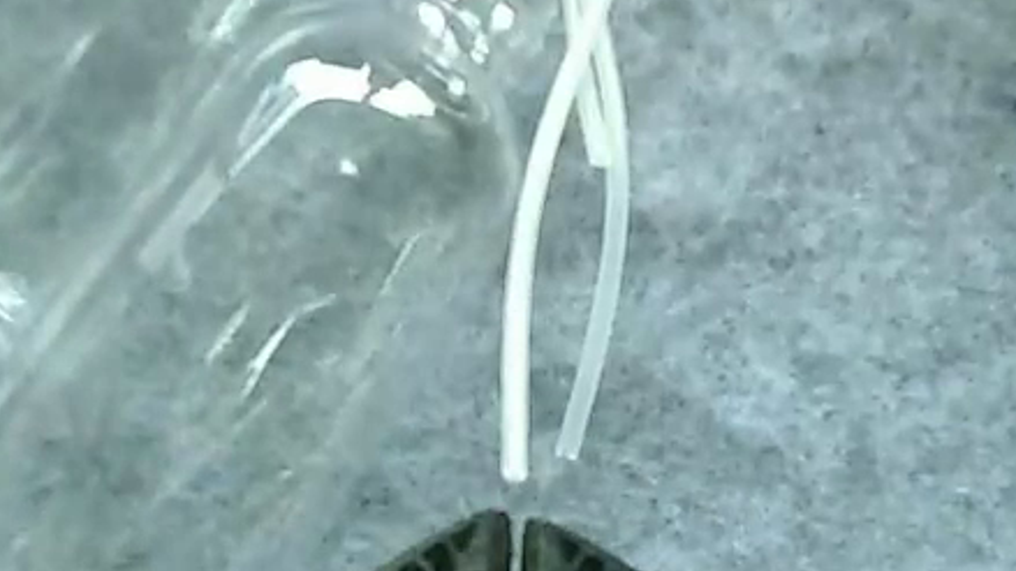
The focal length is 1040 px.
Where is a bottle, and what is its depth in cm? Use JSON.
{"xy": [329, 204], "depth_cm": 15.1}
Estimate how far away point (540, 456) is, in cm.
14.3
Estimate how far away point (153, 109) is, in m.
0.154
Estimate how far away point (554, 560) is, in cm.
11.8
